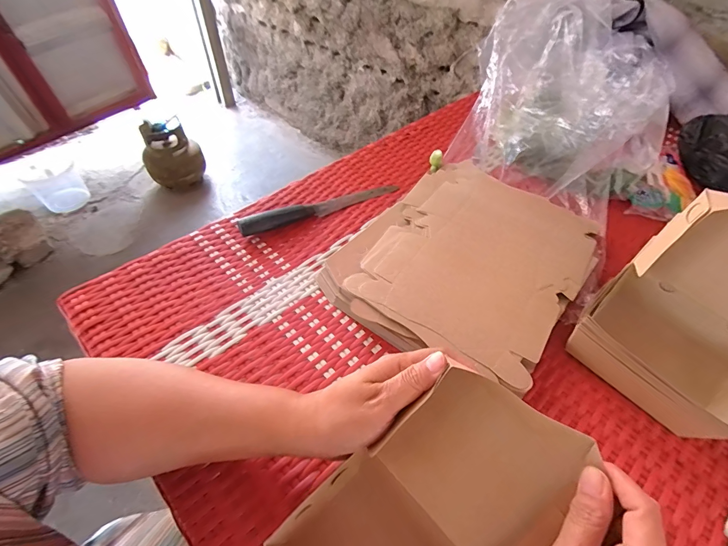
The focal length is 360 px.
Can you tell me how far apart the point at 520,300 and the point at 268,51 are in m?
2.094

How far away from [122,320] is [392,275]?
308mm

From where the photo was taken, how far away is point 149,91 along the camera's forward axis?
1.389m

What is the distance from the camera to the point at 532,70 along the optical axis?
569mm

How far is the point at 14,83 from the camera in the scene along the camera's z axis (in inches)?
43.93

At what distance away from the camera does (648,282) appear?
0.366 m

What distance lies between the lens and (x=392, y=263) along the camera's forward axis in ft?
1.426

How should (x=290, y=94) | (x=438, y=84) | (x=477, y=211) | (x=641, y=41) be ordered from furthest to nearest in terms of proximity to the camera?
(x=290, y=94)
(x=438, y=84)
(x=641, y=41)
(x=477, y=211)

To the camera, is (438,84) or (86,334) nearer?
(86,334)

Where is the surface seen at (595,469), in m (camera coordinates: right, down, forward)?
(0.142, 0.120, 0.219)

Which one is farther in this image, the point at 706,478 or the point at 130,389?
the point at 706,478

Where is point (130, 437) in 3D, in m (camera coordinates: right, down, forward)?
(-0.175, 0.124, 0.269)

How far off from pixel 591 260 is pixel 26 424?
56.3 centimetres

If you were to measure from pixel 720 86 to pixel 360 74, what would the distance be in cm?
125.0

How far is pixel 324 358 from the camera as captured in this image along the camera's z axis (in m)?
0.389

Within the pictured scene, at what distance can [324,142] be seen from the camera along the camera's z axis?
1.989 m

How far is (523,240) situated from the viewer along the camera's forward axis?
0.473 metres

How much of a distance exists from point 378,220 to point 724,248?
354mm

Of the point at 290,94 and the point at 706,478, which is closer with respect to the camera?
the point at 706,478

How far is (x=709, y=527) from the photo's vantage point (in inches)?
11.81

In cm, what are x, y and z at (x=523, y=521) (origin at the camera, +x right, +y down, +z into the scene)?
(10.3, 16.1, 23.1)

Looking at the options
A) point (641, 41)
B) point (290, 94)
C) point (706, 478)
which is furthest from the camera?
point (290, 94)

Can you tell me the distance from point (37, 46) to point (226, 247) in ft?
4.153
